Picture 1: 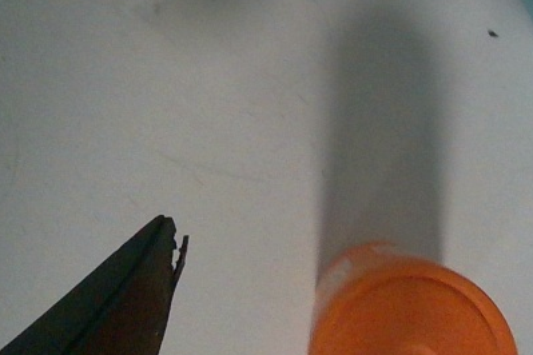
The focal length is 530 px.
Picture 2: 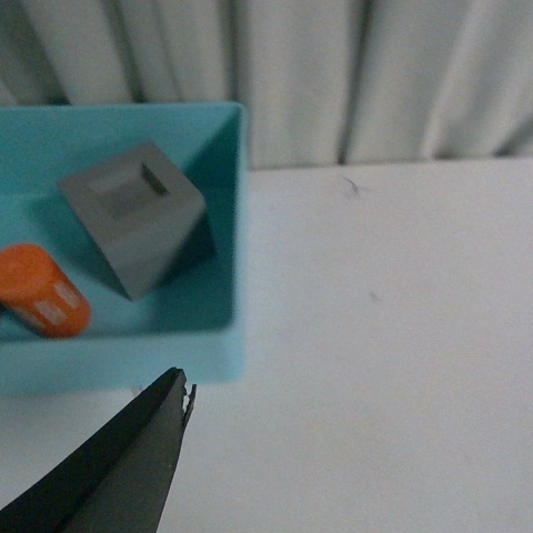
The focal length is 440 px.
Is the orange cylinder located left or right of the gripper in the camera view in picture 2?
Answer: left
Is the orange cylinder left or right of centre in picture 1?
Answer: right
